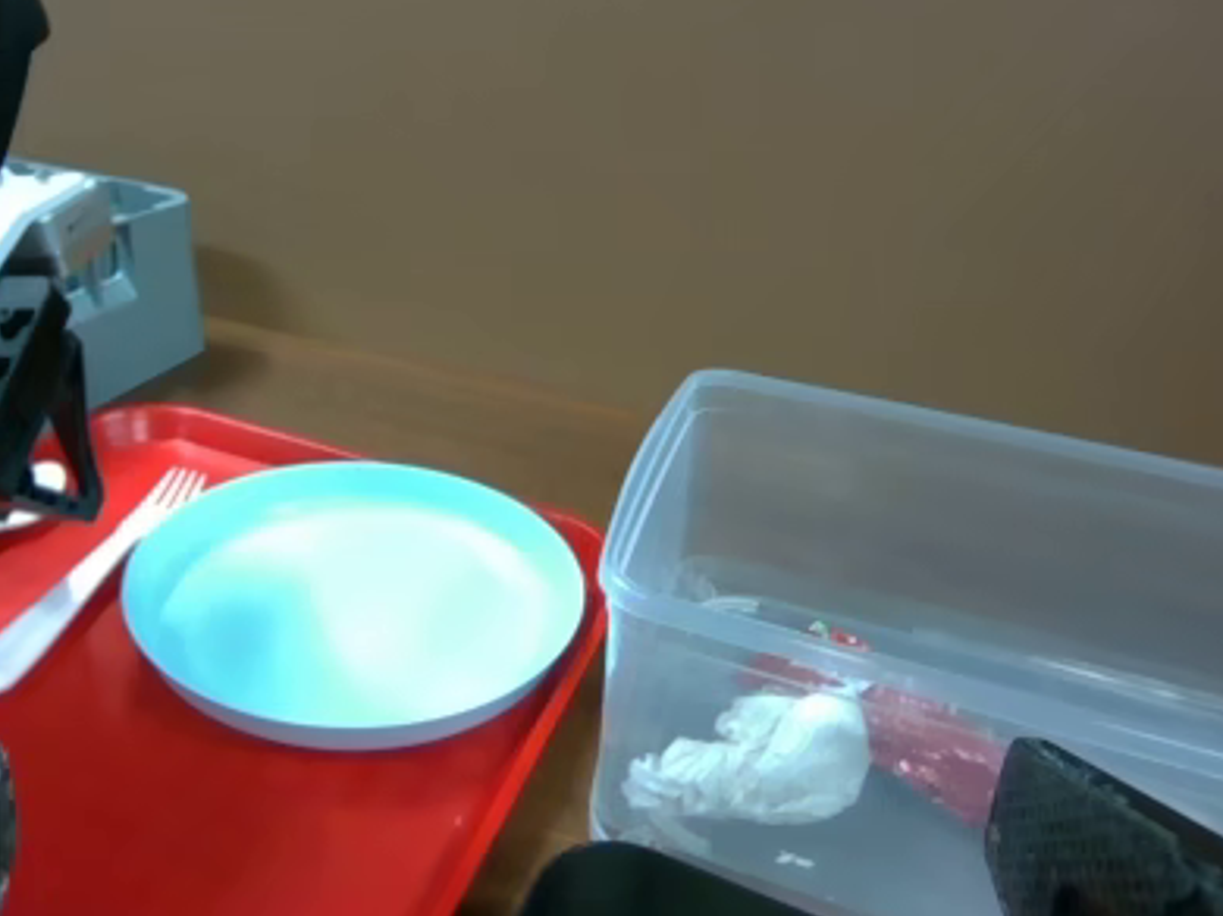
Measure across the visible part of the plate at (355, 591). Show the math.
Real size ≈ 17.8 cm
Edge pixels: (123, 605), (581, 605)
Size in pixels = 581 − 123 = 458 px
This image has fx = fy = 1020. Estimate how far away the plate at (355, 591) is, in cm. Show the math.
Distance = focal length × real size / size in pixels = 1020 × 17.8 / 458 = 39.6 cm
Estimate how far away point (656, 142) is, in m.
0.564
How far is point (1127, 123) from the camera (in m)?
0.480
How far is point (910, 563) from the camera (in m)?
0.422
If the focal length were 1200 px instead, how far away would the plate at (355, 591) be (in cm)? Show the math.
Distance = focal length × real size / size in pixels = 1200 × 17.8 / 458 = 46.6 cm
